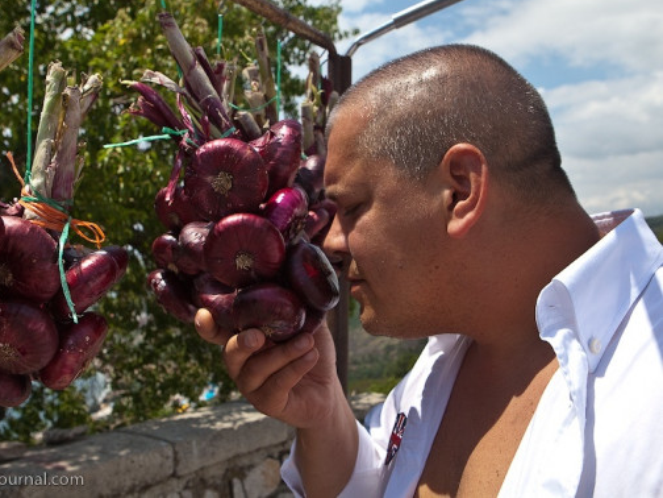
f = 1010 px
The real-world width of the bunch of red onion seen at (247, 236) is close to 204mm.
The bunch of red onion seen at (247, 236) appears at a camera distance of 1059mm.
